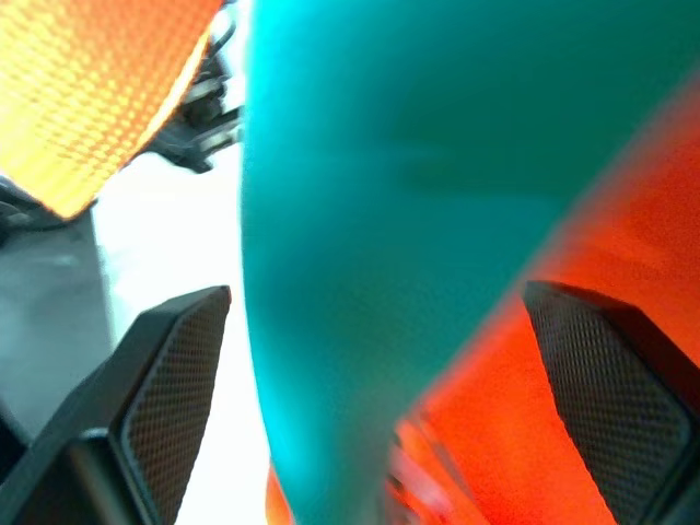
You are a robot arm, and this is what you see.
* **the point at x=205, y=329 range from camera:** 0.09 metres
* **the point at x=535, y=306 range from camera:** 0.10 metres
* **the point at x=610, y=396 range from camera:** 0.07 metres
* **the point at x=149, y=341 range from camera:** 0.07 metres
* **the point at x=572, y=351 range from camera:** 0.08 metres
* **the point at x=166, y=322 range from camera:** 0.07 metres
